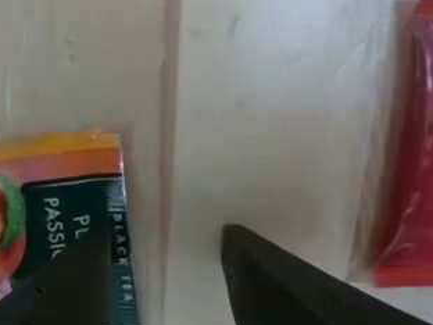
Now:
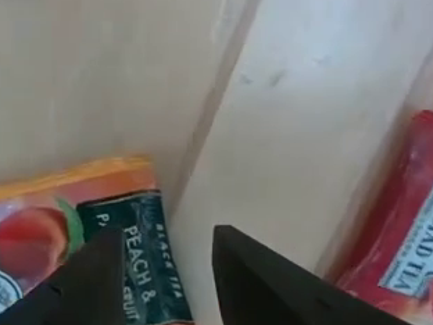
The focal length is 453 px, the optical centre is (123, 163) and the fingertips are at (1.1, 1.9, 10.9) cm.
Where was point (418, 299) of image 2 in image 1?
out of view
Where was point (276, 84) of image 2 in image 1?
[235, 30]
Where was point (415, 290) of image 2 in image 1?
out of view
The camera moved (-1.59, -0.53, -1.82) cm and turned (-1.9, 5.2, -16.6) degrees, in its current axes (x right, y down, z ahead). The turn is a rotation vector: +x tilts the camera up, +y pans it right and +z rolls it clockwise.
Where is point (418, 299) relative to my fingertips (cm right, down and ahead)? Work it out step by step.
Same point in image 1: out of view, so can't triangulate
Estimated depth ≈ 12.2 cm
Right of the camera ≈ 8.1 cm
Down from the camera ≈ 3.7 cm
From the fingertips = (right, down, depth) - fingertips = (8.1, 3.7, 12.2) - (1.1, 1.9, 10.9) = (7.0, 1.8, 1.3) cm
Would closing now pinch that exact spot? no
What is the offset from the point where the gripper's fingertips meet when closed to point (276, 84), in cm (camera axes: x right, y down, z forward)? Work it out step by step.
Same point in image 1: (235, 30)
Lens distortion: small
Corrected for the turn = (235, 30) rotated by (1.9, -5.2, 16.6) degrees = (228, 48)
Disparity in x = 228 - 276 = -48 px
Pixels from centre = 228 - 123 = 105 px
Depth = (focal length * move right - pixels from centre * move ahead) / disparity = (453 * (-1.59) - 105 * (-1.82)) / (-48) = (-720.27 - (-191.1)) / (-48) = -529.17 / (-48) = 11.0 cm
Right of the camera = (x - centre x) * depth / focal length = (276 - 123) * 11.0 / 453 = 3.7 cm
Down from the camera = (y - centre y) * depth / focal length = (84 - 163) * 11.0 / 453 = -1.9 cm
From the fingertips = (right, down, depth) - fingertips = (3.7, -1.9, 11.0) - (1.1, 1.9, 10.9) = (2.6, -3.8, 0.1) cm
Would closing now pinch that exact spot? no
